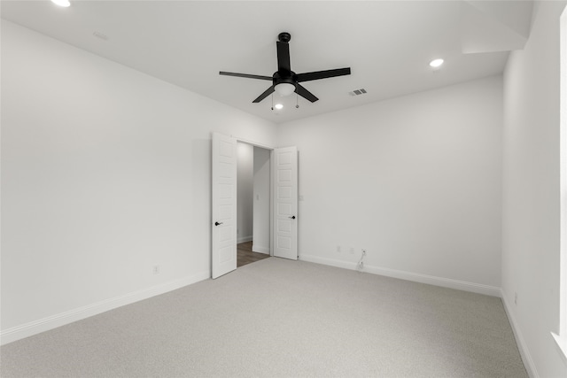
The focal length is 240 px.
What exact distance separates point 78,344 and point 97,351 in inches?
10.5

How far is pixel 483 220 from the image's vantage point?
11.0 feet

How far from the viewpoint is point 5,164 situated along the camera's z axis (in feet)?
7.39

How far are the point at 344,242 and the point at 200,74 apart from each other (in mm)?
3623

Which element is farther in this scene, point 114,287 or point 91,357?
point 114,287

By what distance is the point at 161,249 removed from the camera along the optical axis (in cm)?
342

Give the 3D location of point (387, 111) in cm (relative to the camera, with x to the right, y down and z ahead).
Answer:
(177, -133, 414)

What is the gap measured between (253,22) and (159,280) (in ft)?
11.0

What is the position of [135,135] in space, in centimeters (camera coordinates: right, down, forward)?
(-193, -70, 317)

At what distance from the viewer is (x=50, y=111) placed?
2.51 meters

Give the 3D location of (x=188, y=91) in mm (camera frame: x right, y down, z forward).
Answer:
(-1480, -1514, 3775)

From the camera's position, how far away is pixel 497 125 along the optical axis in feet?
10.7

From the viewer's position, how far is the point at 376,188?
4.23 meters

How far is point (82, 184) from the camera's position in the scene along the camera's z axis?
2715mm

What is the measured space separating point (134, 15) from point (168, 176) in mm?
1939

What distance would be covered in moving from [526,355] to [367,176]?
289 centimetres

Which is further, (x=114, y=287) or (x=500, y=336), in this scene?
(x=114, y=287)

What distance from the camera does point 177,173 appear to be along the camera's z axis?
3.62 metres

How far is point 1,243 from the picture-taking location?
87.7 inches

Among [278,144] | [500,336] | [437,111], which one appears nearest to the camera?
[500,336]

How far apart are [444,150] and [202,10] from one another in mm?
3600

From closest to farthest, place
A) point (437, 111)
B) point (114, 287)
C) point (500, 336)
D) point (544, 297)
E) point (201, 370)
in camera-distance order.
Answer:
1. point (544, 297)
2. point (201, 370)
3. point (500, 336)
4. point (114, 287)
5. point (437, 111)
